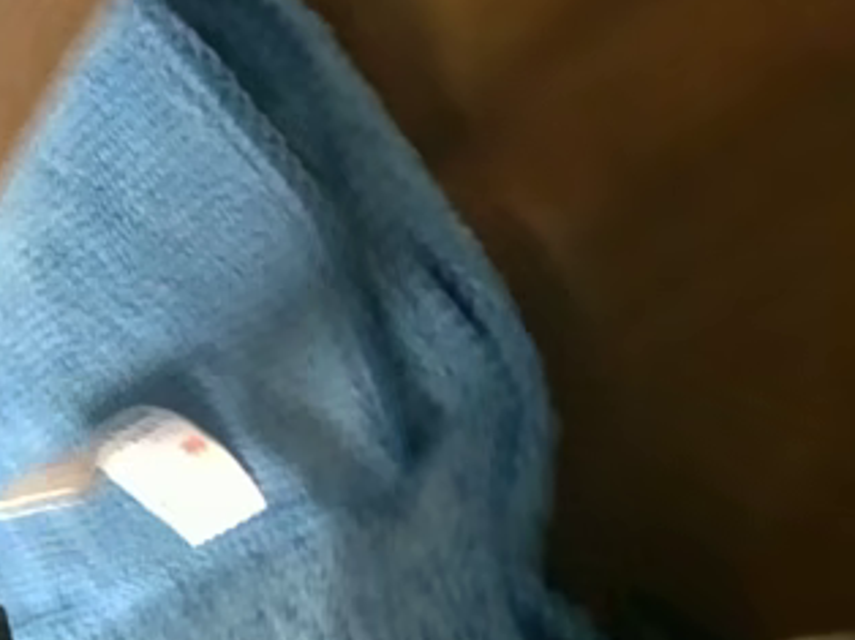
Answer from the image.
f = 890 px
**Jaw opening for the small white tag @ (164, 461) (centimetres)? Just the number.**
2.2

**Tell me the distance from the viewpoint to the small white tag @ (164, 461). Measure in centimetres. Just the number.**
12.7

